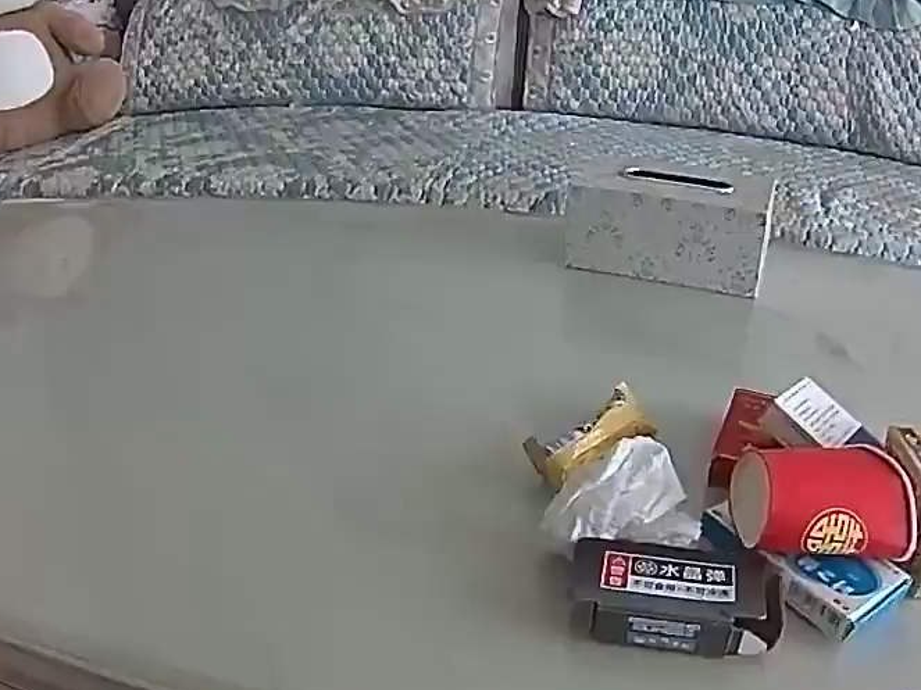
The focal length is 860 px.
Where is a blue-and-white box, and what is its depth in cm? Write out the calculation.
Pixel: (660, 224)
Opposite edges: (566, 211), (769, 238)
Span in pixels = √((769 - 566)² + (238 - 211)²) = 205 px
Physical span ≈ 18.9 cm
Distance = focal length × physical span / span in pixels = 860 × 18.9 / 205 = 79.3 cm
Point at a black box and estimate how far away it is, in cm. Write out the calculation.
Pixel: (638, 594)
Opposite edges: (572, 588), (781, 609)
Span in pixels = √((781 - 572)² + (609 - 588)²) = 210 px
Physical span ≈ 10.7 cm
Distance = focal length × physical span / span in pixels = 860 × 10.7 / 210 = 43.8 cm
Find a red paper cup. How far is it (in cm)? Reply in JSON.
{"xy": [799, 500], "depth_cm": 42.0}
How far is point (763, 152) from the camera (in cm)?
142.6
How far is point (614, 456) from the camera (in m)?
0.456
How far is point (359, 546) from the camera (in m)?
0.486
